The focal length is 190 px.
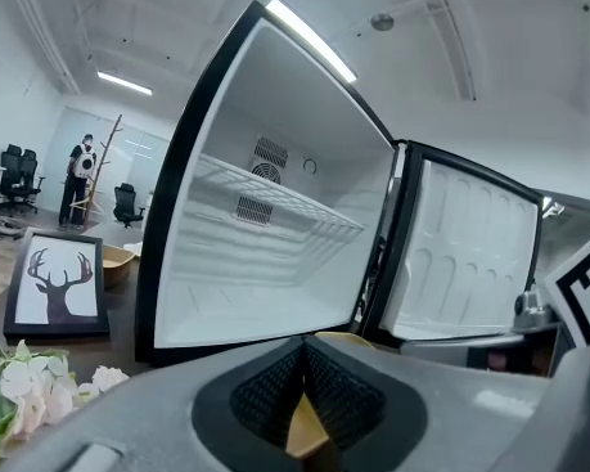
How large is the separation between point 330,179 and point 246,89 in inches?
12.49

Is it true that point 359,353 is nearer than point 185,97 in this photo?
Yes

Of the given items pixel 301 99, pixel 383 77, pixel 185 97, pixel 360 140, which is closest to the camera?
pixel 301 99

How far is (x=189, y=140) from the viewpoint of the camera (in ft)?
0.551

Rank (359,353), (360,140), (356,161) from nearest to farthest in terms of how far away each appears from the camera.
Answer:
(359,353), (360,140), (356,161)

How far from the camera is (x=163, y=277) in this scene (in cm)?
17.6

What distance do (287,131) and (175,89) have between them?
16.201 feet

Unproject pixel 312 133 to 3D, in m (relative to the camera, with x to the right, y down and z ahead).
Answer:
(0.040, -0.243, 0.426)

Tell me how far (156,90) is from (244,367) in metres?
5.373

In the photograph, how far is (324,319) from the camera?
37.9cm

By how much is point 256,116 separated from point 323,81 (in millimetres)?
187

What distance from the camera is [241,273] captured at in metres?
0.460

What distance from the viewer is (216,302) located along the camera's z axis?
0.319m

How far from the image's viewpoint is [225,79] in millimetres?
172

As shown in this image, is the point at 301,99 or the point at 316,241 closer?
the point at 301,99

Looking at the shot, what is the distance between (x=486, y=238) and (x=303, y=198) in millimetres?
427

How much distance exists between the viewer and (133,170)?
3269 mm

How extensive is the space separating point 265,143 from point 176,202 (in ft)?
1.083

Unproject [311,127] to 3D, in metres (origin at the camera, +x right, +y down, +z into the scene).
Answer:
(0.036, -0.245, 0.406)

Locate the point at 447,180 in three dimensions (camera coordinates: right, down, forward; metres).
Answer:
(0.343, -0.128, 0.358)

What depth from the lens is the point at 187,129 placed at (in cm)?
16.4

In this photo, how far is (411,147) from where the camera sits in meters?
0.377
